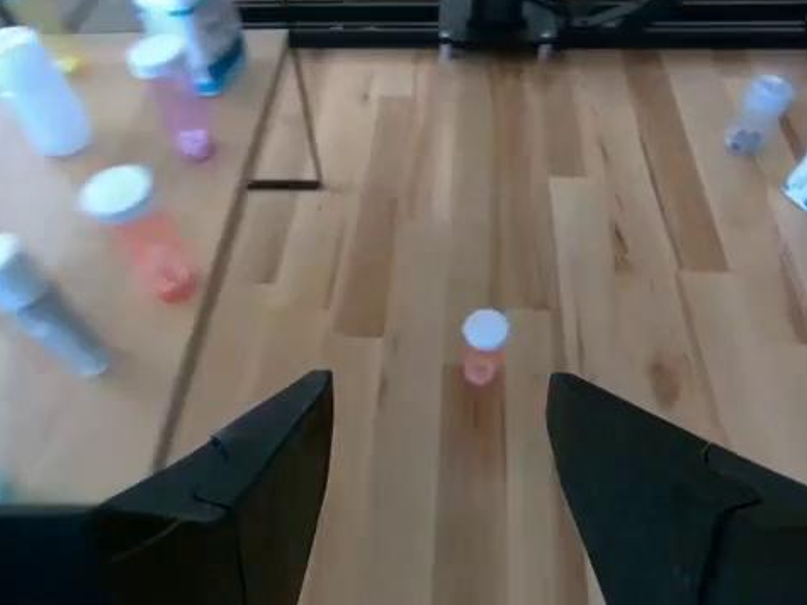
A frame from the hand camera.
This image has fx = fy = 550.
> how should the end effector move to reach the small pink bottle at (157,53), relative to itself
About 12.6 centimeters left, 7.9 centimeters up and 18.7 centimeters forward.
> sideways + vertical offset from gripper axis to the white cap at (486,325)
The sideways and vertical offset from the gripper's axis to the white cap at (486,325) is 4.1 centimeters right and 7.2 centimeters down.
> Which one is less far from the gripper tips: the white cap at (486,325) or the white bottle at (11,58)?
It would be the white cap.
